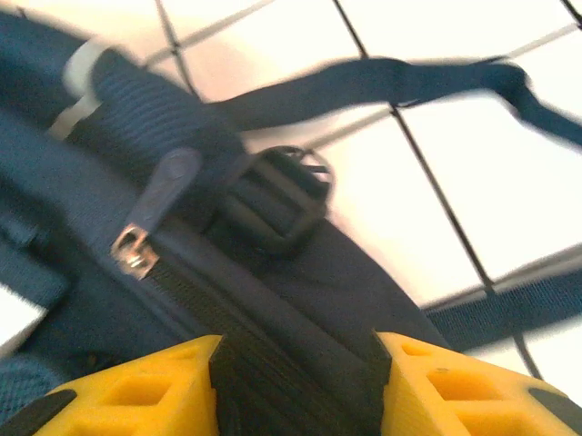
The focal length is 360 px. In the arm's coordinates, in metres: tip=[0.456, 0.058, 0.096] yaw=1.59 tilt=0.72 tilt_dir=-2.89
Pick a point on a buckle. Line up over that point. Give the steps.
Buckle: pixel (283, 204)
Spot straight below the gripper: (334, 332)
Offset right in the image ≈ -0.012 m
Offset up in the image ≈ 0.051 m
Image right, in the arm's axes = (cos(yaw), sin(yaw)) = (cos(1.59), sin(1.59)) = (-0.019, 1.000)
Image up, in the arm's axes = (-sin(yaw), cos(yaw)) = (-1.000, -0.019)
Move = offset right × image right + offset up × image up = -0.012 × (-0.019, 1.000) + 0.051 × (-1.000, -0.019) = (-0.051, -0.013) m
Goal = tip + move = (0.456, 0.058) + (-0.051, -0.013) = (0.405, 0.045) m
Length of the move = √((-0.051)² + (-0.013)²) = 0.053 m
Already lined up (within 0.02 m)? 0.053 ≥ 0.02, so no
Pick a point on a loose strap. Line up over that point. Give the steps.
Loose strap: pixel (382, 82)
Spot straight below the gripper: (334, 332)
Offset right in the image ≈ 0.032 m
Offset up in the image ≈ 0.127 m
Image right, in the arm's axes = (cos(yaw), sin(yaw)) = (cos(1.59), sin(1.59)) = (-0.019, 1.000)
Image up, in the arm's axes = (-sin(yaw), cos(yaw)) = (-1.000, -0.019)
Move = offset right × image right + offset up × image up = 0.032 × (-0.019, 1.000) + 0.127 × (-1.000, -0.019) = (-0.128, 0.030) m
Goal = tip + move = (0.456, 0.058) + (-0.128, 0.030) = (0.328, 0.088) m
Length of the move = √((-0.128)² + 0.030²) = 0.131 m
Already lined up (within 0.02 m)? 0.131 ≥ 0.02, so no
